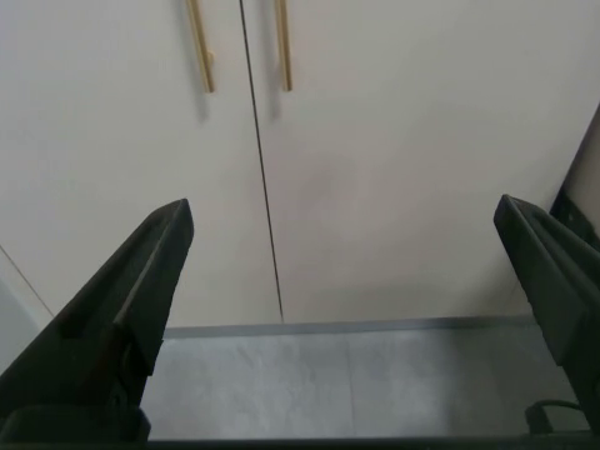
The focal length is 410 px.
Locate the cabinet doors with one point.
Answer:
(291, 163)

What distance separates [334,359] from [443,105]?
498 millimetres

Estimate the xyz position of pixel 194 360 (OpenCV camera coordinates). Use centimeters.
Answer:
(-19.7, 25.2, 75.7)

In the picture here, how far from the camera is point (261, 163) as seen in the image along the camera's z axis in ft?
1.578

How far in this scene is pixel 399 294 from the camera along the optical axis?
2.123 ft

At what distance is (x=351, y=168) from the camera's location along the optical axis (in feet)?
1.598

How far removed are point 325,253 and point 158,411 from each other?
41.3 cm

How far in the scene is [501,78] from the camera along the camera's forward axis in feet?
1.361

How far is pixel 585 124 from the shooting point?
1.477ft

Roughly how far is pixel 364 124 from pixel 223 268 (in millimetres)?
293

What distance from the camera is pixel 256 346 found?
2.525ft

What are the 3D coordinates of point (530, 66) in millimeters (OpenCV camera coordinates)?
(236, -162, 406)

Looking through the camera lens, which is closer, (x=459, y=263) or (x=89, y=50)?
(x=89, y=50)

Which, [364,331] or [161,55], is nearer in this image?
[161,55]

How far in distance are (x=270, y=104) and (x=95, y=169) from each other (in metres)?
0.225

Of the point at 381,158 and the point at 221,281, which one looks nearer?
the point at 381,158

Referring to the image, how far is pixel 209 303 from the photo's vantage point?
649mm

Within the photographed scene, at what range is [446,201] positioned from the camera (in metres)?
0.524
